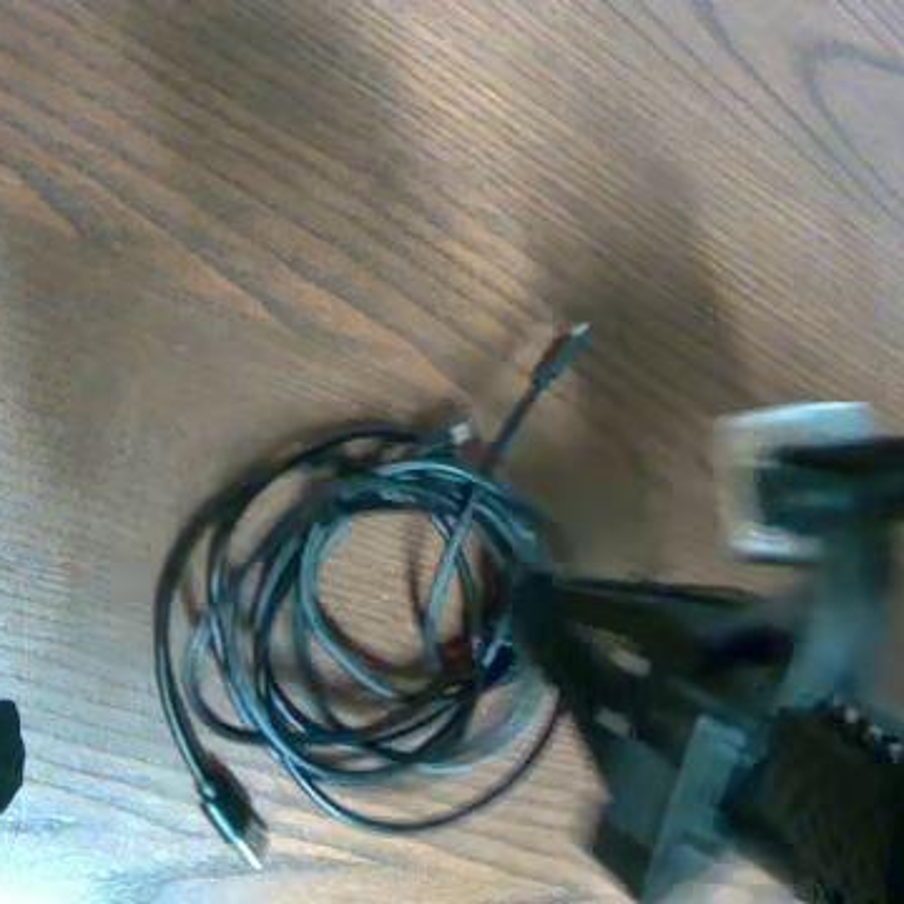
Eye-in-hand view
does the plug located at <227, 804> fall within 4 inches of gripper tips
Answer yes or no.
no
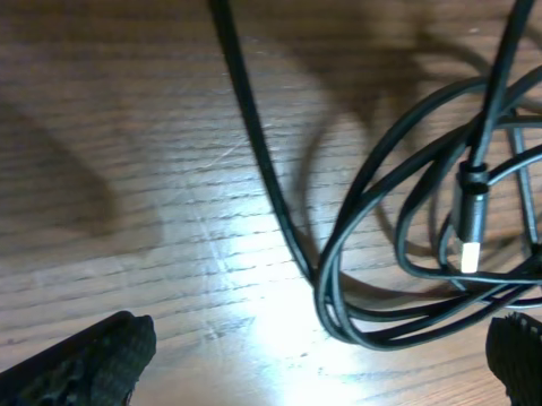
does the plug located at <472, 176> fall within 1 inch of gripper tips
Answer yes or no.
no
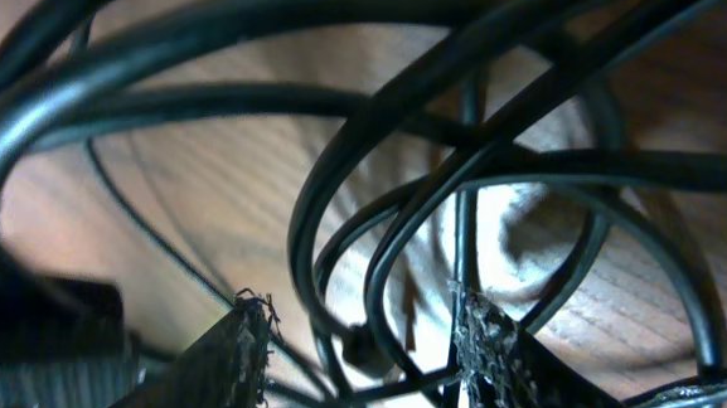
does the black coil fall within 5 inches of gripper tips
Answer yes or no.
yes
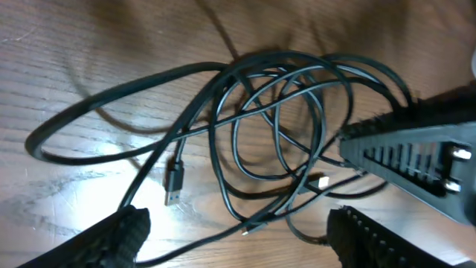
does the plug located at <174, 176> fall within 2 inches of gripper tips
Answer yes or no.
no
